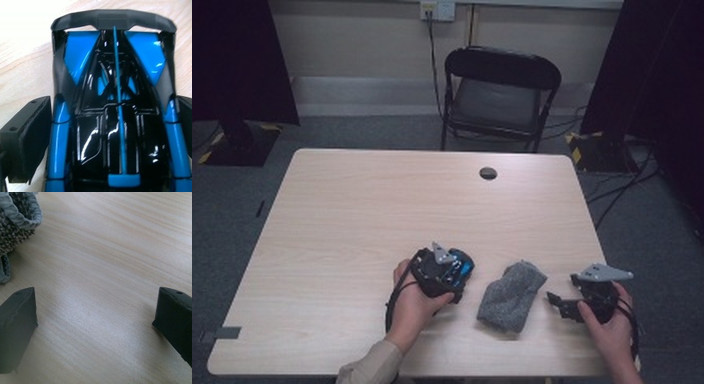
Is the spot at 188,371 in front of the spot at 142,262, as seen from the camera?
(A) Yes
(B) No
(A) Yes

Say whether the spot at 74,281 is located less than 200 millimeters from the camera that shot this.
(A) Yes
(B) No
(A) Yes

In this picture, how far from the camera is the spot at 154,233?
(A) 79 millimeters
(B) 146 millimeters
(B) 146 millimeters

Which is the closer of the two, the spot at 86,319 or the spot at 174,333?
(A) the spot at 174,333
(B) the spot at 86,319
(A) the spot at 174,333

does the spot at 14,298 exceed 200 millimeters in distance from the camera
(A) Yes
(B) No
(B) No

